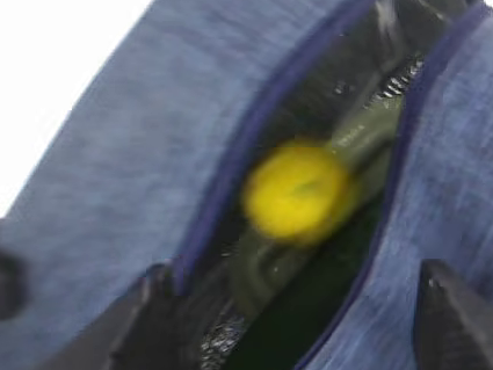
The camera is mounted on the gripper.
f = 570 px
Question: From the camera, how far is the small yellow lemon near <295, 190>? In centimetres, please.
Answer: 15.3 centimetres

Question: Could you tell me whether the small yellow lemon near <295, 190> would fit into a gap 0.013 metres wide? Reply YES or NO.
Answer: NO

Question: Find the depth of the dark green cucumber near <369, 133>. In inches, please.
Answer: 6.1 inches

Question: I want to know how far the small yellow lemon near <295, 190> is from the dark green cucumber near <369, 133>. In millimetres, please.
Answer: 26 millimetres

